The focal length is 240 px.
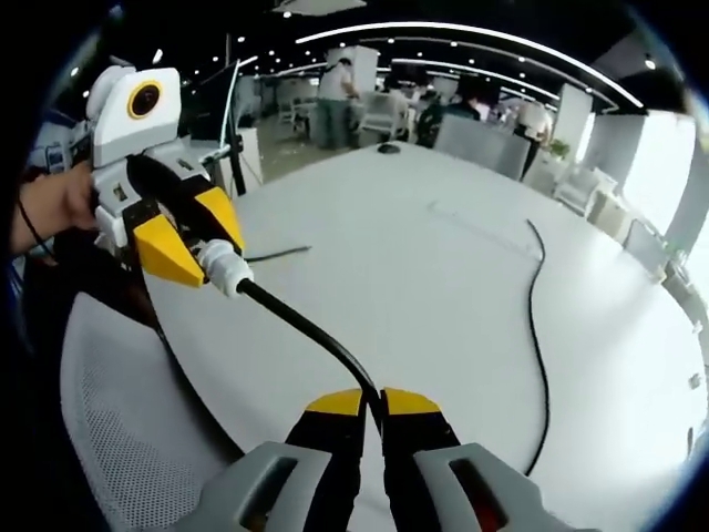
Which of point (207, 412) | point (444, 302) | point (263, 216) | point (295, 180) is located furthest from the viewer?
point (295, 180)

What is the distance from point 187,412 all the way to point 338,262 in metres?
0.32

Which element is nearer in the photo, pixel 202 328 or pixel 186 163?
pixel 186 163

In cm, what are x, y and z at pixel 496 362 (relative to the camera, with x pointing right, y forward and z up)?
(17.2, 25.6, -11.4)

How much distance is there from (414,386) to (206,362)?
0.26 meters

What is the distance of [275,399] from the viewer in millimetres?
218

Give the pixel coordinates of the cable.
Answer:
[305, 328]

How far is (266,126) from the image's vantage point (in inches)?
149.20

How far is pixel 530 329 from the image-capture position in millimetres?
292

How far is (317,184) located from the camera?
604 mm

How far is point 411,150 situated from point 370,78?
381.4 centimetres

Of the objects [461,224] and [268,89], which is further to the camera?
[268,89]

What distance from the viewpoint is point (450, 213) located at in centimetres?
52.4

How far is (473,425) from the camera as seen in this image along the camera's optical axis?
0.20 metres

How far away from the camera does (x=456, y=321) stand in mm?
304

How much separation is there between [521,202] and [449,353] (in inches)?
26.72

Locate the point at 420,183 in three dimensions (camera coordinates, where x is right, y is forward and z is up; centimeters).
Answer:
(16.4, 64.9, 27.5)

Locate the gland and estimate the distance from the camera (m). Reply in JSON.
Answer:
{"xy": [224, 267], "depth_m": 0.096}

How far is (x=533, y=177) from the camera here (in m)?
2.15
